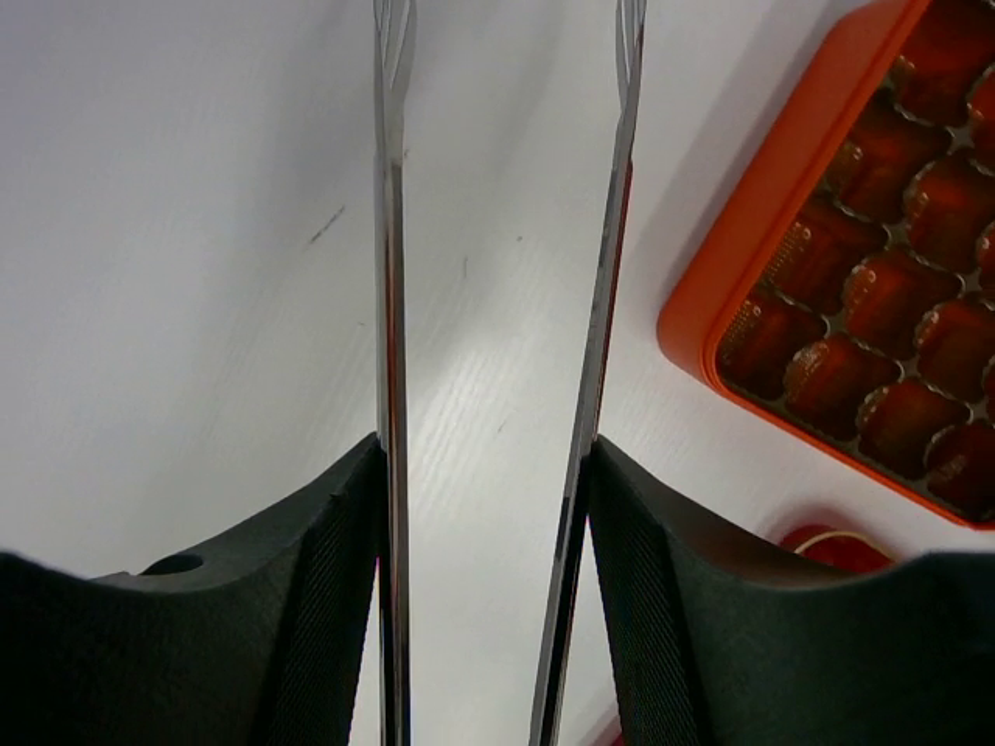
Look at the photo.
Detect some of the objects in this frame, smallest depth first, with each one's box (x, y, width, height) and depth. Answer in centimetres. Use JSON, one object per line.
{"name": "orange plastic crate", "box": [658, 0, 337, 528], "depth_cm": 25.9}
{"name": "red round object", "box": [780, 525, 114, 48], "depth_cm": 33.8}

